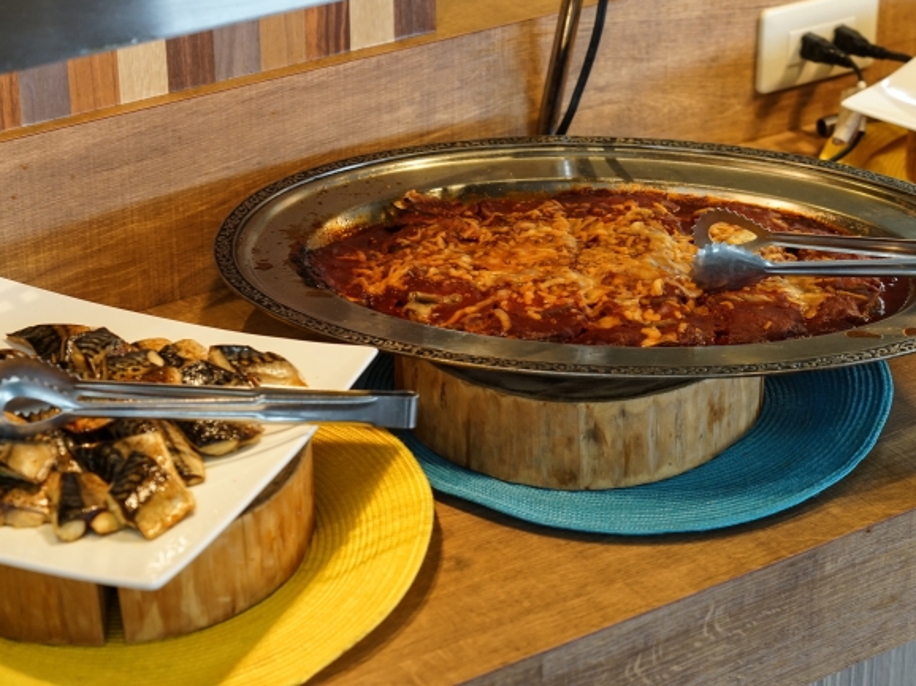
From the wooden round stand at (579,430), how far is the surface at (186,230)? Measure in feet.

Roughly 1.3 feet.

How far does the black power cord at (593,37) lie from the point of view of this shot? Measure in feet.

Roughly 6.2 feet.

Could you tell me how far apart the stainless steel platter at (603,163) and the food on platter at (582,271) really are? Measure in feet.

Roughly 0.6 feet.

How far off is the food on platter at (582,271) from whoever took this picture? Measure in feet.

Roughly 5.4 feet.

